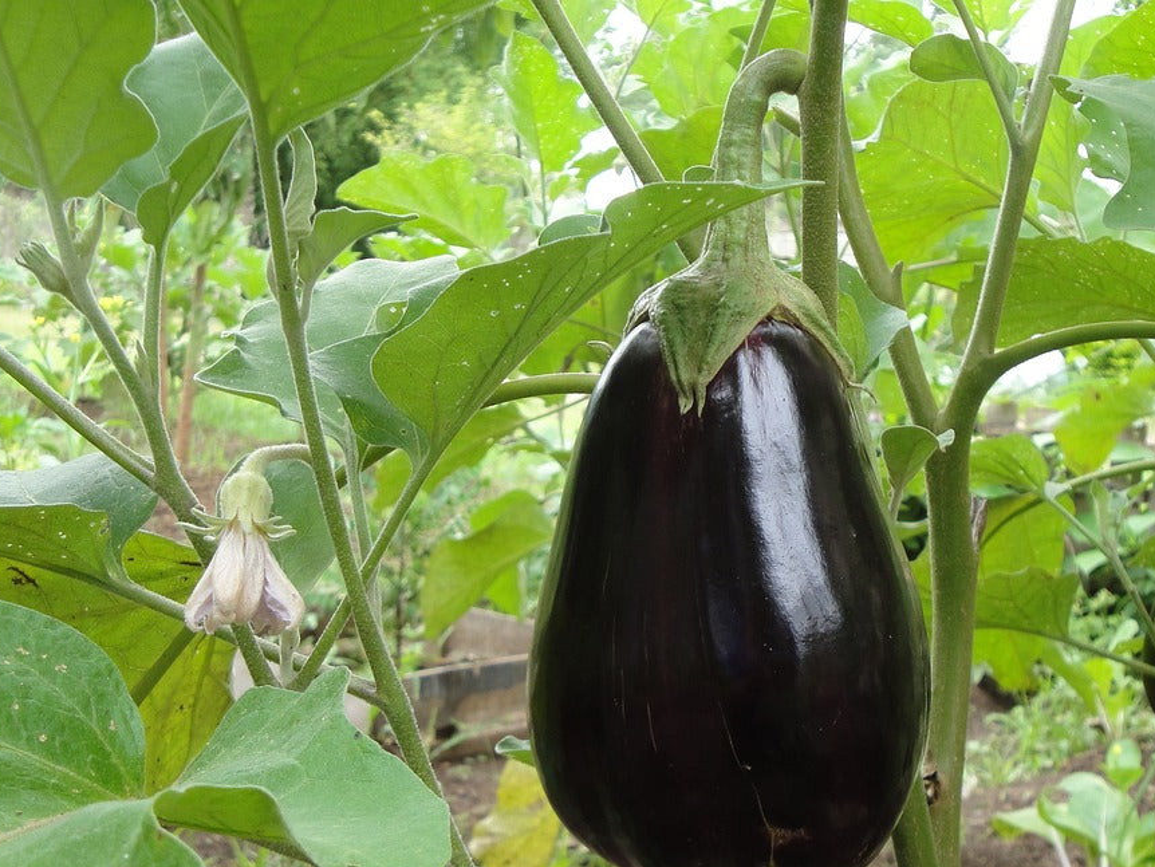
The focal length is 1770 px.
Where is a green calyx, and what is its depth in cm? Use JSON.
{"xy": [734, 256], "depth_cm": 48.4}
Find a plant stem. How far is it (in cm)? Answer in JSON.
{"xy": [328, 495], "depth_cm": 46.3}
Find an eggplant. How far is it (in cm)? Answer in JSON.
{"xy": [730, 630], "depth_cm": 43.8}
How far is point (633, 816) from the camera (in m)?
0.45
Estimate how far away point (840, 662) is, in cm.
44.3
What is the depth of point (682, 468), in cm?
45.3
